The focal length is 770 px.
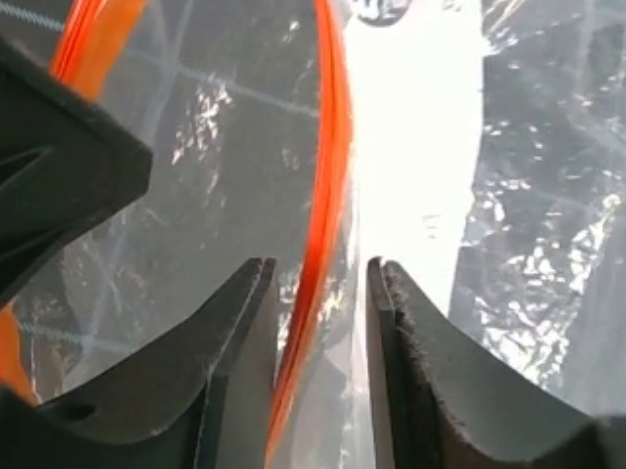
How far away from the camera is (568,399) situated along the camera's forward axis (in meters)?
0.340

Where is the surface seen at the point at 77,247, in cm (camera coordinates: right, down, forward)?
(-8.4, 0.4, 27.6)

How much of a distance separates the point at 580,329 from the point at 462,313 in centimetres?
6.3

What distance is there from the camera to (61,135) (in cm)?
14.1

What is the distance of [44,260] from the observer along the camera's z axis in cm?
15.2

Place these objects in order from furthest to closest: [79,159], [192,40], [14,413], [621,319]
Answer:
[621,319] > [192,40] > [79,159] > [14,413]

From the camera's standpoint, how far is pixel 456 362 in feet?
0.317

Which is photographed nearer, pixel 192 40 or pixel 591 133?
pixel 192 40

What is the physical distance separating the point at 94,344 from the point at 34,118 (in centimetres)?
15.7

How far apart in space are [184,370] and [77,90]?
0.076 metres

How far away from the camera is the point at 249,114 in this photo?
0.304m

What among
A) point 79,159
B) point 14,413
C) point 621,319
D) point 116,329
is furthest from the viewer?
point 621,319

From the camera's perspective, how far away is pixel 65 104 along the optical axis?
0.446 feet

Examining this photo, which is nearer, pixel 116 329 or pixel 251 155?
pixel 116 329

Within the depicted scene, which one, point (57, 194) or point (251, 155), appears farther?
point (251, 155)

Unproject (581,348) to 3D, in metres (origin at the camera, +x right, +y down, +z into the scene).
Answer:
(0.122, 0.052, 0.346)

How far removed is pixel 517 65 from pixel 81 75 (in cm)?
25.1

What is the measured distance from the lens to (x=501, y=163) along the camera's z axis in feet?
1.124

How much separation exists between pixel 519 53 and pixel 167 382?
1.003 ft

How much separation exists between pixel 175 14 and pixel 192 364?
0.232 m

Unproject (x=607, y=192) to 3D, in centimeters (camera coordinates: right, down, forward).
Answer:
(14.1, -2.0, 36.2)

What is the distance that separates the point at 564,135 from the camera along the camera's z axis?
1.170 feet

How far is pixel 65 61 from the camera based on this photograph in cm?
14.6
